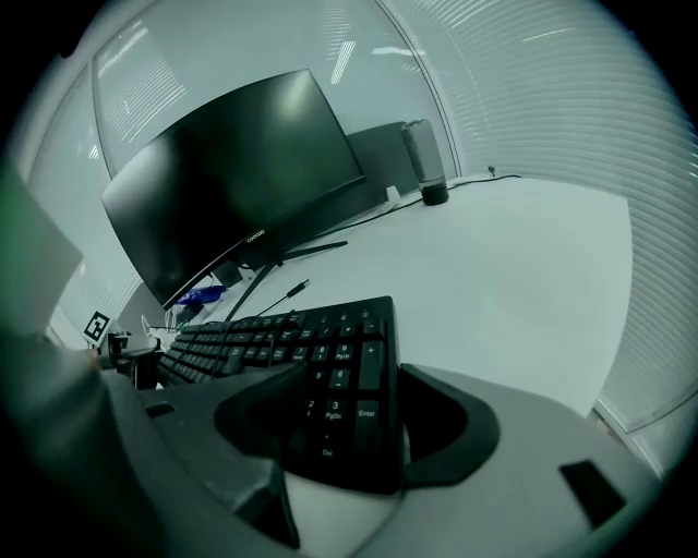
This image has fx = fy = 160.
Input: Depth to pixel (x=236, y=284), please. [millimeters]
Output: Its depth is about 484 mm.
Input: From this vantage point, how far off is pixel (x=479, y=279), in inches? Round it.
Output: Roughly 6 in from the viewpoint.
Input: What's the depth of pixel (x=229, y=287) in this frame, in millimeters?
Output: Its depth is about 485 mm.
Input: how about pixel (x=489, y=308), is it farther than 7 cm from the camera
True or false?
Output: True.
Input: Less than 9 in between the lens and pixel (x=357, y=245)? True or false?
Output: False.
